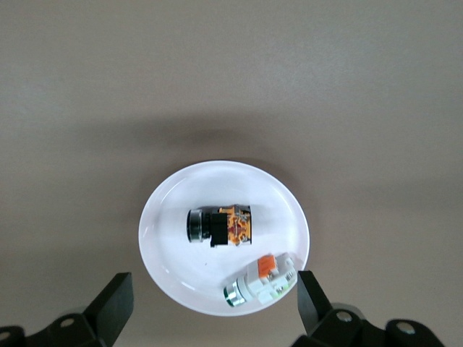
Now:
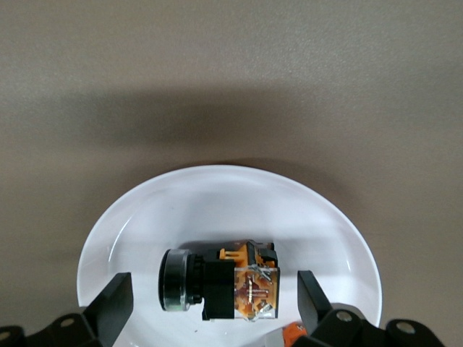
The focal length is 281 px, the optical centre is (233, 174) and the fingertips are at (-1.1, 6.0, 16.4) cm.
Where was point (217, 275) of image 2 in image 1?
[218, 220]
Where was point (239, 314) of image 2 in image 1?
[230, 242]
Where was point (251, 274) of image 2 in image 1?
[236, 218]
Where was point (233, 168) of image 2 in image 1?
[226, 163]
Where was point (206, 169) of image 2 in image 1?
[211, 163]
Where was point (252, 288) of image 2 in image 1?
[237, 227]
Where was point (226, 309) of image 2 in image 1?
[223, 240]
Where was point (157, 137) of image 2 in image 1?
[182, 146]
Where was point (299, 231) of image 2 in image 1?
[264, 199]
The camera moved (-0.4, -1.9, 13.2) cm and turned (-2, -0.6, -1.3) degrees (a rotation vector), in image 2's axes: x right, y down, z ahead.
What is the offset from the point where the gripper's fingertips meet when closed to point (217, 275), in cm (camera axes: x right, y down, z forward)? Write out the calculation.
Same point in image 1: (218, 220)
Lens distortion: small
Without the rotation = (218, 220) rotated by (2, 0.6, 1.3) degrees = (220, 210)
Parallax in y = 210 - 275 = -65 px
Pixels from centre = 210 - 174 = 36 px
Depth = (focal length * move down - pixels from centre * move ahead) / parallax = (281 * (-1.9) - 36 * 13.2) / (-65) = (-533.9 - 475.2) / (-65) = -1009.1 / (-65) = 15.5 cm
Right of the camera = (x - centre x) * depth / focal length = (217 - 233) * 15.5 / 281 = -0.9 cm
Down from the camera = (y - centre y) * depth / focal length = (275 - 174) * 15.5 / 281 = 5.6 cm
From the fingertips = (right, down, depth) - fingertips = (-0.9, 5.6, 15.5) - (-1.1, 6.0, 16.4) = (0.2, -0.4, -0.9) cm
Between the fingers? yes
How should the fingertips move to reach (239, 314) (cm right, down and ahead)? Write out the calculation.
Same point in image 1: (230, 242)
Lens distortion: small
Without the rotation = (230, 242) rotated by (2, 0.6, 1.3) degrees = (232, 232)
Parallax in y = 232 - 314 = -82 px
Pixels from centre = 232 - 174 = 58 px
Depth = (focal length * move down - pixels from centre * move ahead) / parallax = (281 * (-1.9) - 58 * 13.2) / (-82) = (-533.9 - 765.6) / (-82) = -1299.5 / (-82) = 15.8 cm
Right of the camera = (x - centre x) * depth / focal length = (239 - 233) * 15.8 / 281 = 0.3 cm
Down from the camera = (y - centre y) * depth / focal length = (314 - 174) * 15.8 / 281 = 7.9 cm
From the fingertips = (right, down, depth) - fingertips = (0.3, 7.9, 15.8) - (-1.1, 6.0, 16.4) = (1.4, 1.9, -0.6) cm
Between the fingers? no
